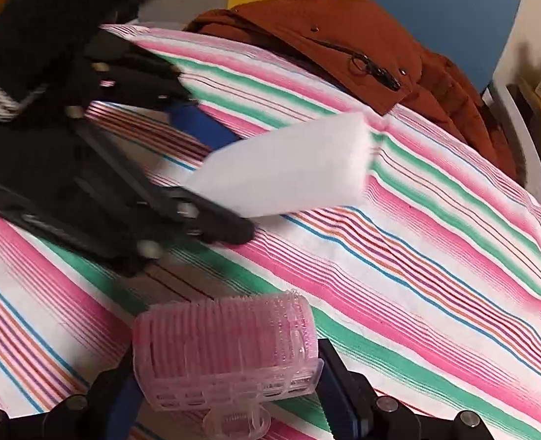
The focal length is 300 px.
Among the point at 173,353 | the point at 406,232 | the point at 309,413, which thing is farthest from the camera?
the point at 406,232

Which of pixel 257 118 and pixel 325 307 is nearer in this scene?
pixel 325 307

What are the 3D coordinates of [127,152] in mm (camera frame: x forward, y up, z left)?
(207, 54, 105)

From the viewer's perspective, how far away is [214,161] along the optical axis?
0.155 meters

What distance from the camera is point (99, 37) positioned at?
0.129 meters

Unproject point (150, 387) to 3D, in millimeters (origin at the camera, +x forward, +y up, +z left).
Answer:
(84, -55, 39)

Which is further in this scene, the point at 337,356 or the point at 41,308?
the point at 41,308

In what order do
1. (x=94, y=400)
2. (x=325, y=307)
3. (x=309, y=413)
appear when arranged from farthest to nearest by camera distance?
(x=325, y=307)
(x=309, y=413)
(x=94, y=400)

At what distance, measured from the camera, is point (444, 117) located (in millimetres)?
330

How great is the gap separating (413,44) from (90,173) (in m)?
0.369

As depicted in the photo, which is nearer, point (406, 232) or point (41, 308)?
point (41, 308)

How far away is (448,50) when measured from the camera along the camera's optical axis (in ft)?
1.931

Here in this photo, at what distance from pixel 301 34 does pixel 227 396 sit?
1.177 feet

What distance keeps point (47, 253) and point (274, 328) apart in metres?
0.151

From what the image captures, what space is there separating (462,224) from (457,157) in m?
0.093

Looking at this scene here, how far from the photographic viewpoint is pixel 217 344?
0.305 ft

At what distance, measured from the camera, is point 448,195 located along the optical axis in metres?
0.238

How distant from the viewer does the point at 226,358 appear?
9.0 cm

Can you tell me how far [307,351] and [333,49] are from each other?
0.308m

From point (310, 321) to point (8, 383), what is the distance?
6.52 inches

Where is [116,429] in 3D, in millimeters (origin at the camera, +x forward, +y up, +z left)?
(62, -59, 42)

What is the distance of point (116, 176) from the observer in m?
0.097

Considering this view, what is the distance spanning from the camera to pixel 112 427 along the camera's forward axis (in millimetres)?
60
